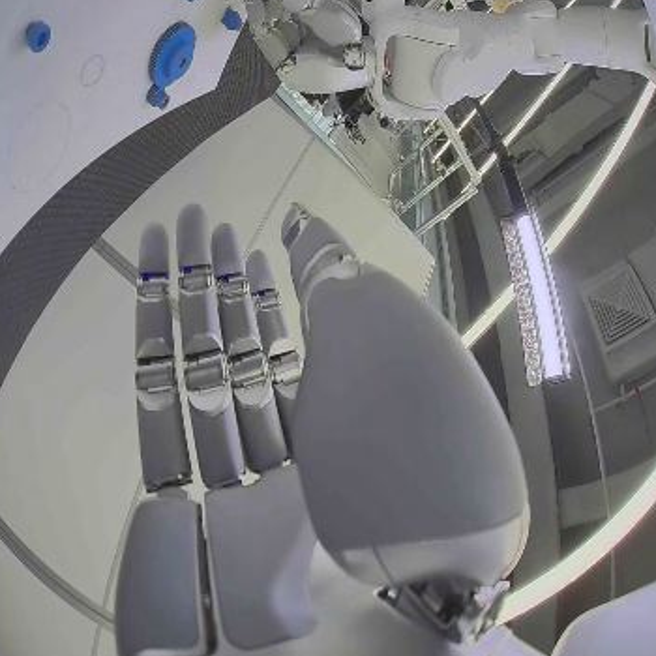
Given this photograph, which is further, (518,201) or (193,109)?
(518,201)

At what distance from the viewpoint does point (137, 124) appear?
22.0 cm

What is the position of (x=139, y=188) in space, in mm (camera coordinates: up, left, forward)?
(182, 318, 332)

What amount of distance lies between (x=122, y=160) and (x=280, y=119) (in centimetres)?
129.3

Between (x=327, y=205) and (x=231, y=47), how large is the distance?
1.166 metres

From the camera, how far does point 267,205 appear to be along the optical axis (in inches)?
51.86

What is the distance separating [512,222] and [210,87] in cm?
76.0

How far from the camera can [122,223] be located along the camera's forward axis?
2.694 feet

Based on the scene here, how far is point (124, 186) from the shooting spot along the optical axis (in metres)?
0.282

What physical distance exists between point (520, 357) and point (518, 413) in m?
0.448

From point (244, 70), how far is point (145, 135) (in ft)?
0.810

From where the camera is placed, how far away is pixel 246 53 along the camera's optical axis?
1.097 feet

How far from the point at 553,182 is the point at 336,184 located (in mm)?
2997

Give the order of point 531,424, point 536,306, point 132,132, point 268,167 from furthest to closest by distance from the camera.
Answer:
1. point 531,424
2. point 268,167
3. point 536,306
4. point 132,132

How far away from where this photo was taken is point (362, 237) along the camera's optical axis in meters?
1.488

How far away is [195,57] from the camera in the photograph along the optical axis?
0.746 ft

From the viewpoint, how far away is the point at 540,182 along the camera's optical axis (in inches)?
93.46

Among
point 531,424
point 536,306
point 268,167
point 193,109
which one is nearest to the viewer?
point 193,109

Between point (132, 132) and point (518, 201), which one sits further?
point (518, 201)

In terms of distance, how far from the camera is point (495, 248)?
247.8 cm

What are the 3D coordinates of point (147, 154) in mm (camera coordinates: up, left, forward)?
(204, 275, 290)

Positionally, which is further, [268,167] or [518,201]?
[268,167]

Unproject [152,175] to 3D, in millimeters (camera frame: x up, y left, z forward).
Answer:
(208, 307, 349)
